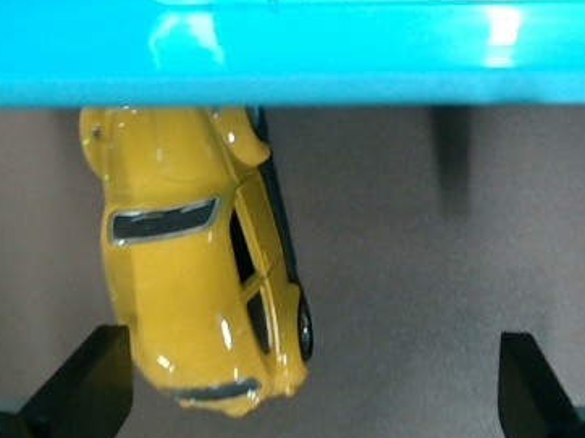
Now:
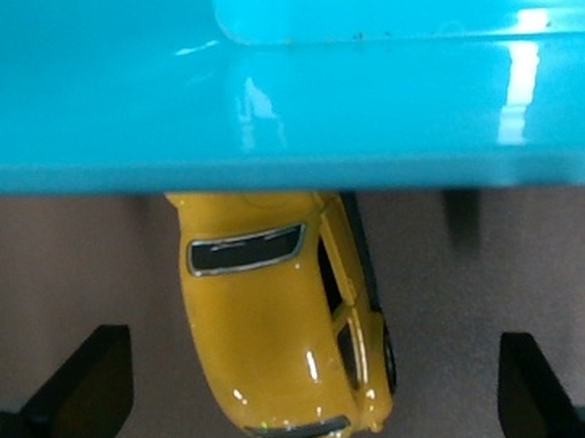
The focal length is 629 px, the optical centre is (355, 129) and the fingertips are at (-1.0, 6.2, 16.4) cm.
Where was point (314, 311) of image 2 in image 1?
[225, 281]
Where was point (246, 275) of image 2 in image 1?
[161, 245]
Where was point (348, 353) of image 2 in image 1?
[258, 320]
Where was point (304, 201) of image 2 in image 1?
[220, 177]
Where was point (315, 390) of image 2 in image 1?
[228, 354]
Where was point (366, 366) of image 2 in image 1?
[277, 332]
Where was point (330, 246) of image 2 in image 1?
[244, 219]
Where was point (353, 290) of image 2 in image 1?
[266, 261]
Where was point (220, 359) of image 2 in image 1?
[137, 324]
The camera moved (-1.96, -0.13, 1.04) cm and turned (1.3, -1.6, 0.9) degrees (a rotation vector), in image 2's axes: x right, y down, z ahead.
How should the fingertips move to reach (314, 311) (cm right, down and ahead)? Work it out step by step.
Same point in image 1: (225, 281)
Lens distortion: small
With the camera's turn undone = (225, 281) rotated by (-1.3, 1.6, -0.9) degrees = (245, 297)
Parallax in x = 245 - 314 = -69 px
Pixels from centre = 245 - 355 = -110 px
Depth = (focal length × move right - pixels from centre × move ahead) / parallax = (629 × (-1.96) - (-110) × 1.04) / (-69) = (-1232.84 - (-114.4)) / (-69) = -1118.44 / (-69) = 16.2 cm
Right of the camera = (x - centre x) × depth / focal length = (314 - 355) × 16.2 / 629 = -1.1 cm
Down from the camera = (y - centre y) × depth / focal length = (311 - 129) × 16.2 / 629 = 4.7 cm
Offset = (right, down, depth) - fingertips = (-1.1, 4.7, 16.2) - (-1.0, 6.2, 16.4) = (-0.1, -1.5, -0.2) cm
Would the fingertips close on that exact spot? maybe
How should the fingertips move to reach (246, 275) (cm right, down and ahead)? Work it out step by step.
Same point in image 1: (161, 245)
Lens distortion: small
With the camera's turn undone = (161, 245) rotated by (-1.3, 1.6, -0.9) degrees = (181, 262)
Parallax in x = 181 - 246 = -65 px
Pixels from centre = 181 - 355 = -174 px
Depth = (focal length × move right - pixels from centre × move ahead) / parallax = (629 × (-1.96) - (-174) × 1.04) / (-65) = (-1232.84 - (-180.96)) / (-65) = -1051.88 / (-65) = 16.2 cm
Right of the camera = (x - centre x) × depth / focal length = (246 - 355) × 16.2 / 629 = -2.8 cm
Down from the camera = (y - centre y) × depth / focal length = (275 - 129) × 16.2 / 629 = 3.8 cm
Offset = (right, down, depth) - fingertips = (-2.8, 3.8, 16.2) - (-1.0, 6.2, 16.4) = (-1.8, -2.4, -0.2) cm
Would the fingertips close on that exact spot? no
